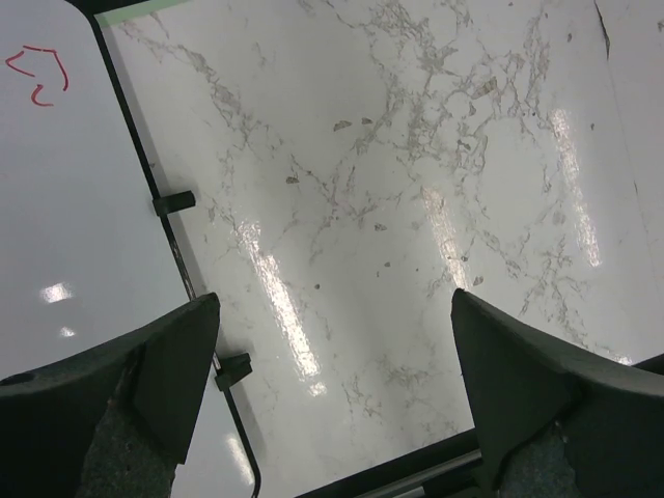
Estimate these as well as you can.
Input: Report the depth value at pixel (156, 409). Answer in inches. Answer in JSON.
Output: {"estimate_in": 3.9}
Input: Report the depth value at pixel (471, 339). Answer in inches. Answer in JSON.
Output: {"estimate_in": 5.0}
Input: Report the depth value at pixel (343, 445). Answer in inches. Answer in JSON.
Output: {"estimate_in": 15.0}
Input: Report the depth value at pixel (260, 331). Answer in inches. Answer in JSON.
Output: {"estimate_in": 14.1}
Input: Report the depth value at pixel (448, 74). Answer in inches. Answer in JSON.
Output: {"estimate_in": 13.4}
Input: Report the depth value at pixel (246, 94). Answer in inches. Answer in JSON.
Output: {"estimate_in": 12.9}
